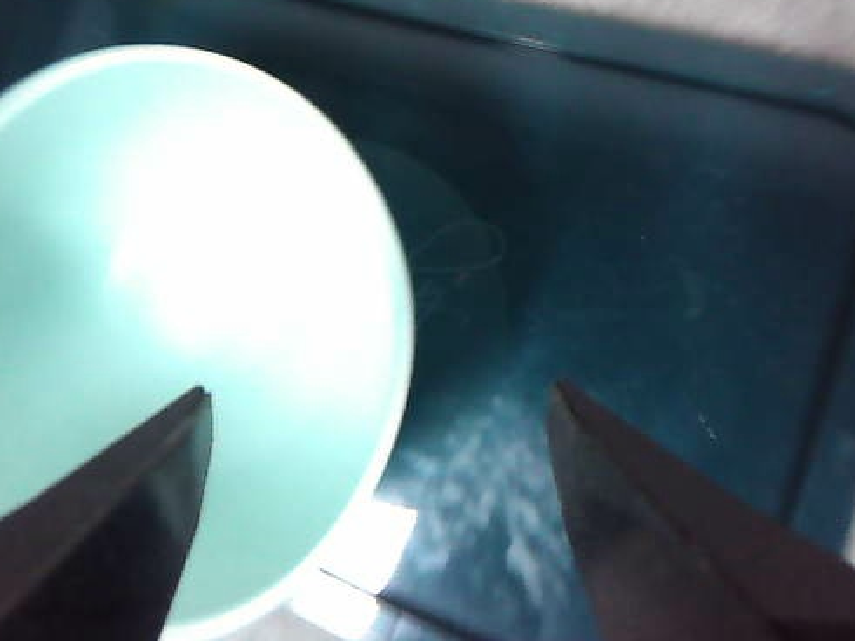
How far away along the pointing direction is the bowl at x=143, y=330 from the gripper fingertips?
8.8 centimeters
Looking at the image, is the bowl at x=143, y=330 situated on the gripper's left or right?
left
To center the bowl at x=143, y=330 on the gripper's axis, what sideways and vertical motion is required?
left 6.5 centimeters, then down 3.4 centimeters
